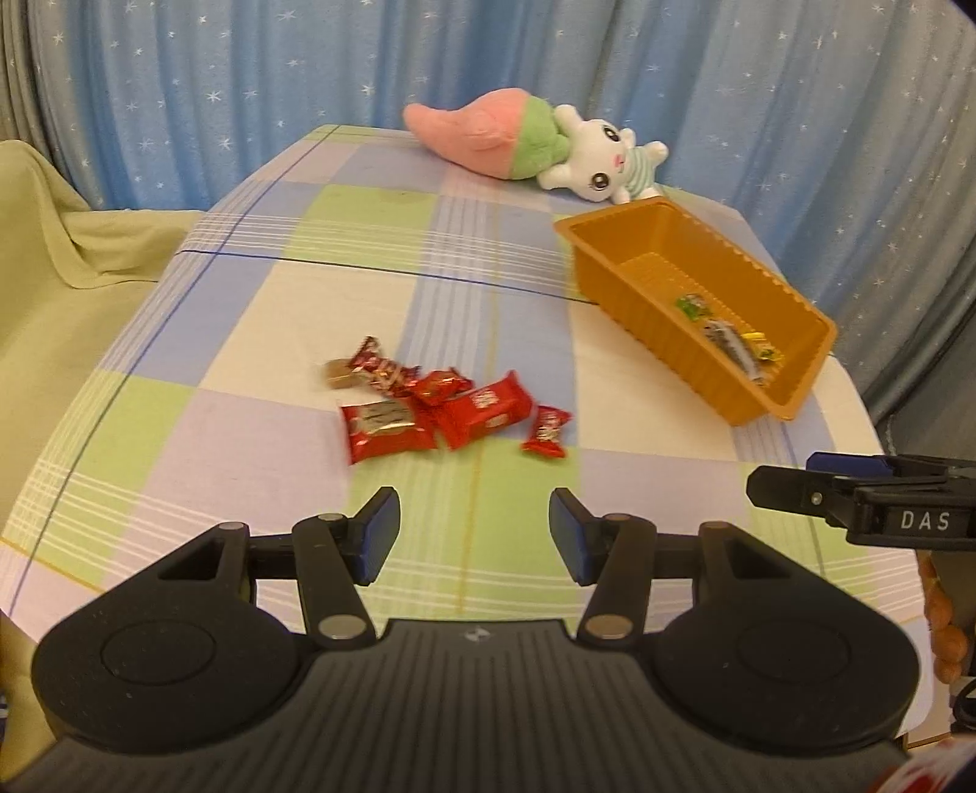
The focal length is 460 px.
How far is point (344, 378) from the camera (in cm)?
32.4
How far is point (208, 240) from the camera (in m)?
0.43
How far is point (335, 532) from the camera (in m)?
0.10
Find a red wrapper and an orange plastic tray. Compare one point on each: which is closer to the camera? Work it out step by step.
Red wrapper: pixel (547, 427), depth: about 31.1 cm
Orange plastic tray: pixel (642, 254), depth: about 51.0 cm
Compare the depths: 31.1 < 51.0
Answer: red wrapper
